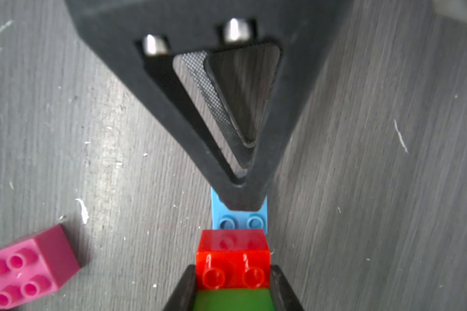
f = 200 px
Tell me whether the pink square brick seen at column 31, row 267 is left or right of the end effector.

Left

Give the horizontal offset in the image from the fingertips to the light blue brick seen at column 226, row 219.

Left: 0.01 metres

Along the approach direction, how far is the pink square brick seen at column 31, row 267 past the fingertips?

0.01 metres

